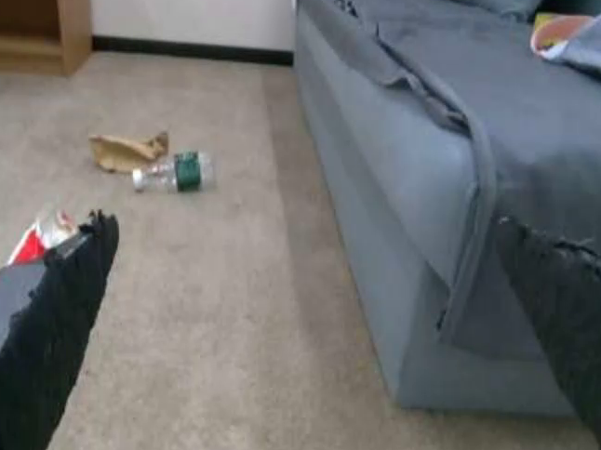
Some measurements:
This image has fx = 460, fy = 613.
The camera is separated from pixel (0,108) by 124.1 centimetres.
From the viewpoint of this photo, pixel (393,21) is 88.1 centimetres away.
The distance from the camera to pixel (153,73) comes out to 165.1 centimetres.
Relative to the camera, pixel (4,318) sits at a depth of 6.8 centimetres.
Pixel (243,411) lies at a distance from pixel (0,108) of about 110.5 centimetres.
